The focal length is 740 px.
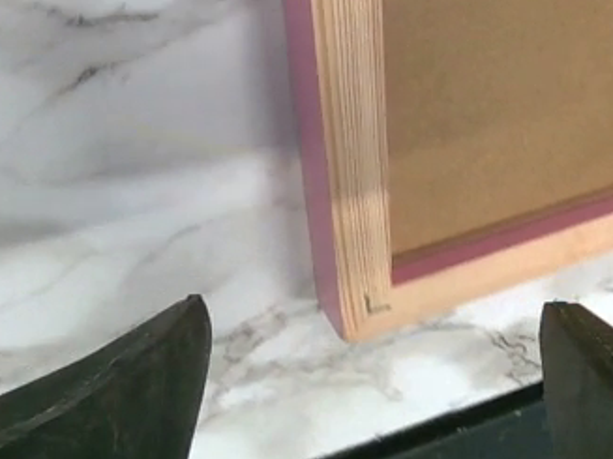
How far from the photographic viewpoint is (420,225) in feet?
0.656

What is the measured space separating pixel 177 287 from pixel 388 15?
8.7cm

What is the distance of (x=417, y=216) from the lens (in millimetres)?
198

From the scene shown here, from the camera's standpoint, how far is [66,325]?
0.623 ft

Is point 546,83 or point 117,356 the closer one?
point 117,356

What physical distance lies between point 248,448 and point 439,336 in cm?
7.1

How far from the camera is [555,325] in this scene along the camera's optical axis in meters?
0.131

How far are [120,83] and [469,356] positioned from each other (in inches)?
6.02

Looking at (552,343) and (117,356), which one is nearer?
(117,356)

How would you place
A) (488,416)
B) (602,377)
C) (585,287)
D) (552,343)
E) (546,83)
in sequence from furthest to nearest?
(488,416) → (585,287) → (546,83) → (552,343) → (602,377)

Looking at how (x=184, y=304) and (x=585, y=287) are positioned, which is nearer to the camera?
(x=184, y=304)

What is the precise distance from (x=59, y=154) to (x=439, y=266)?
0.099 m

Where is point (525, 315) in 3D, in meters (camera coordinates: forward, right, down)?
(0.254, 0.078, 0.031)

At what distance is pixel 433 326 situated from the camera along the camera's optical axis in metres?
0.239

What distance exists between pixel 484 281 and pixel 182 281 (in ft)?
0.272

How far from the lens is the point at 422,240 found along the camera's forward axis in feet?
0.665

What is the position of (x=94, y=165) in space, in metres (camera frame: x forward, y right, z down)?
(0.171, -0.046, -0.014)

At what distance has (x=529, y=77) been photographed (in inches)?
7.34

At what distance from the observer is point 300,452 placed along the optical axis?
0.247 m

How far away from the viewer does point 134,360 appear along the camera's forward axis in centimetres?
11.3

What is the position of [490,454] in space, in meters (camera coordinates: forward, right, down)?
(0.294, 0.075, 0.092)

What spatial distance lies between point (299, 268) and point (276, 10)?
7.3 centimetres

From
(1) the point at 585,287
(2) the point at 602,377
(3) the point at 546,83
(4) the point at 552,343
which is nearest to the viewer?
(2) the point at 602,377
